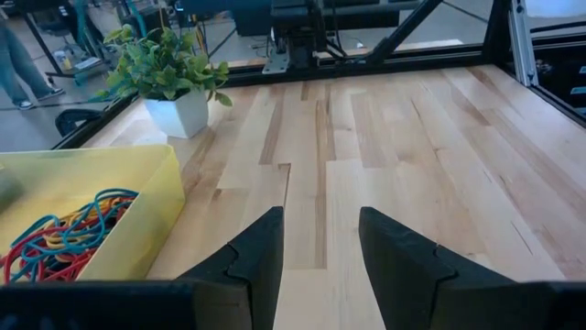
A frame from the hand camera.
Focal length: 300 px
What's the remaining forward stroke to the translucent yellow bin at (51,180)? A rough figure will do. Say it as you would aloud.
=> twenty-four centimetres
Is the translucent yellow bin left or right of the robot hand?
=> left
